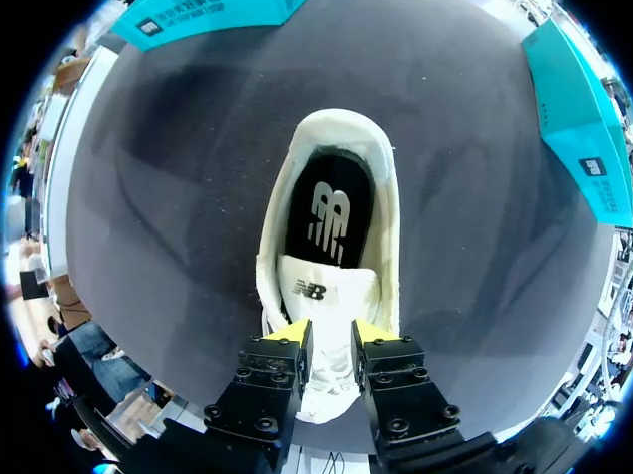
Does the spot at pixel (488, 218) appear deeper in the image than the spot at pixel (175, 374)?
nope
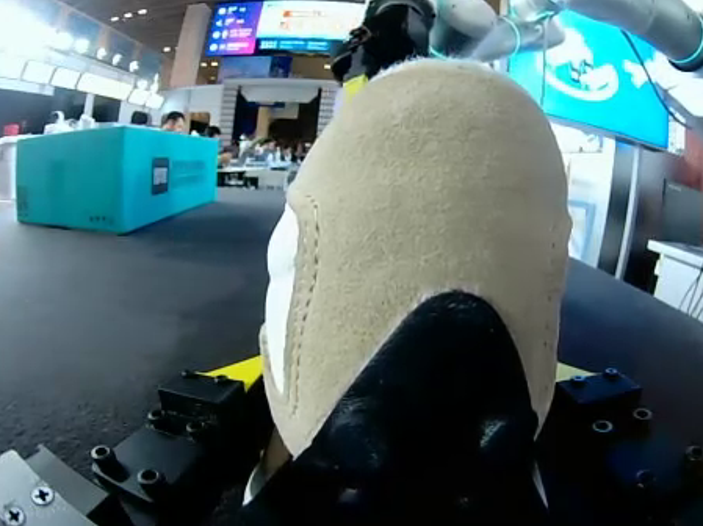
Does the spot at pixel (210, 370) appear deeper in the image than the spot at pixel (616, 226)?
nope
